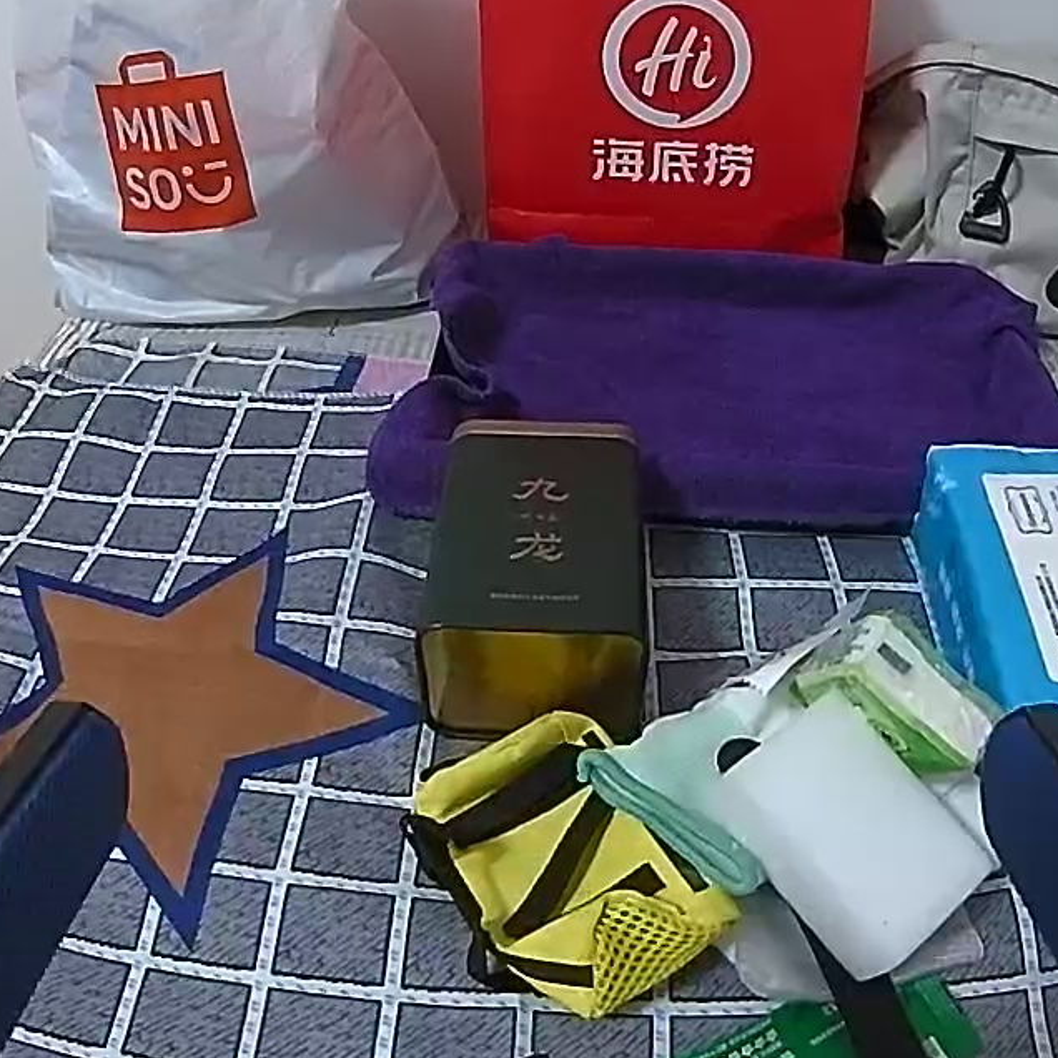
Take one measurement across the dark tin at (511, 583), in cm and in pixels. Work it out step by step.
Physical size ≈ 7.9 cm
Edge pixels: (425, 583), (647, 583)
Size in the image = 647 - 425 = 222 px
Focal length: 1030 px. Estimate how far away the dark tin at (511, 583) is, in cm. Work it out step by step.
Depth = focal length · physical size / size in the image = 1030 · 7.9 / 222 = 36.7 cm
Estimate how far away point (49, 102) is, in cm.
52.1
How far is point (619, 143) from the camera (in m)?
0.593
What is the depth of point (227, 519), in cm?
46.8
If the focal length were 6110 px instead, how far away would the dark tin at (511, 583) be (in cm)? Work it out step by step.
Depth = focal length · physical size / size in the image = 6110 · 7.9 / 222 = 217.4 cm
